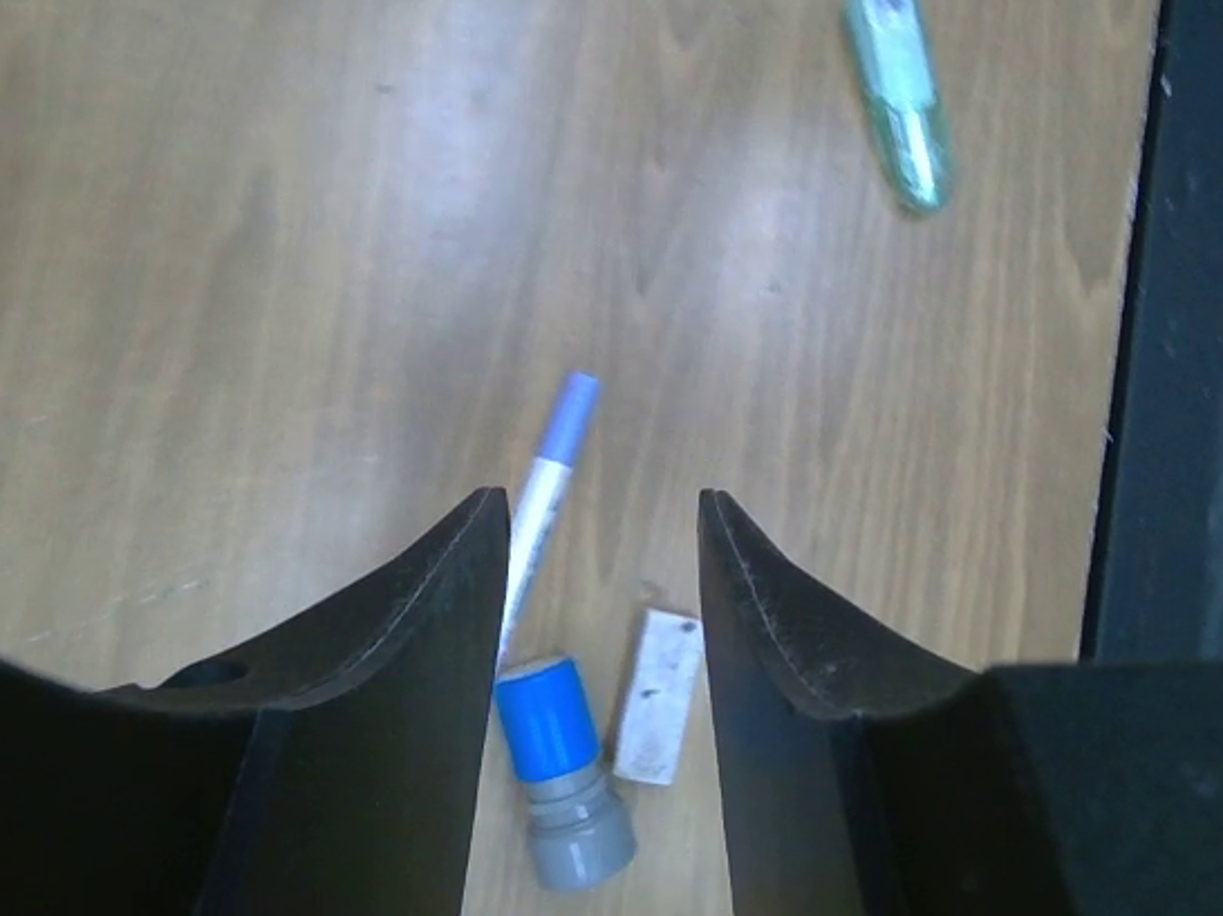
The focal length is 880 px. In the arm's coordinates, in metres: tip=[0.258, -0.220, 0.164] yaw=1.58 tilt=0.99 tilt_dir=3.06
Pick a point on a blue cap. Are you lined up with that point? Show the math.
Blue cap: pixel (540, 702)
Where the gripper would land if lowered vertically: (563, 505)
Gap right in the picture ≈ -0.008 m
Gap up in the picture ≈ -0.059 m
Picture right, in the arm's axes = (cos(yaw), sin(yaw)) = (cos(1.58), sin(1.58)) = (-0.009, 1.000)
Picture up, in the arm's axes = (-sin(yaw), cos(yaw)) = (-1.000, -0.009)
Move = gap right × picture right + gap up × picture up = -0.008 × (-0.009, 1.000) + (-0.059) × (-1.000, -0.009) = (0.059, -0.007) m
Goal = tip + move = (0.258, -0.220) + (0.059, -0.007) = (0.317, -0.227) m
Length of the move = √(0.059² + (-0.007)²) = 0.059 m
Lined up (within 0.02 m)? 0.059 ≥ 0.02, so no
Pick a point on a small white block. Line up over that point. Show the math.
Small white block: pixel (670, 641)
Where the gripper would land if lowered vertically: (563, 505)
Gap right in the picture ≈ 0.036 m
Gap up in the picture ≈ -0.044 m
Picture right, in the arm's axes = (cos(yaw), sin(yaw)) = (cos(1.58), sin(1.58)) = (-0.009, 1.000)
Picture up, in the arm's axes = (-sin(yaw), cos(yaw)) = (-1.000, -0.009)
Move = gap right × picture right + gap up × picture up = 0.036 × (-0.009, 1.000) + (-0.044) × (-1.000, -0.009) = (0.044, 0.036) m
Goal = tip + move = (0.258, -0.220) + (0.044, 0.036) = (0.302, -0.184) m
Length of the move = √(0.044² + 0.036²) = 0.057 m
Lined up before the move (within 0.02 m)? 0.057 ≥ 0.02, so no
